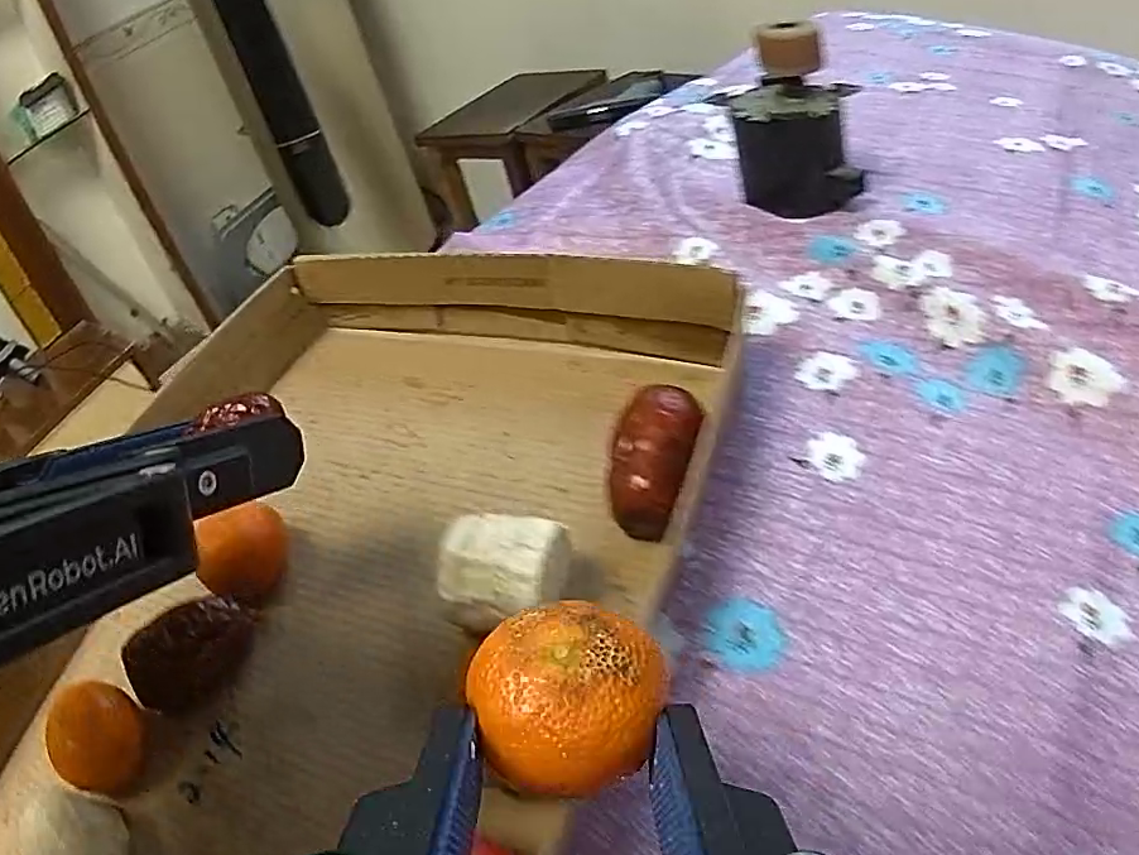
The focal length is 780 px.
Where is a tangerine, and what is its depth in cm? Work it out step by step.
Location: (566, 701)
Endpoints: (479, 730), (666, 665)
Size in the image = sqrt((666 - 479)^2 + (730 - 665)^2) = 198 px
Real size: about 3.0 cm
Depth = focal length * real size / size in the image = 780 * 3.0 / 198 = 11.8 cm
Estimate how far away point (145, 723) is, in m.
0.216
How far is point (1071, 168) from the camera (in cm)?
32.9
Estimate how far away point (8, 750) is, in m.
0.217
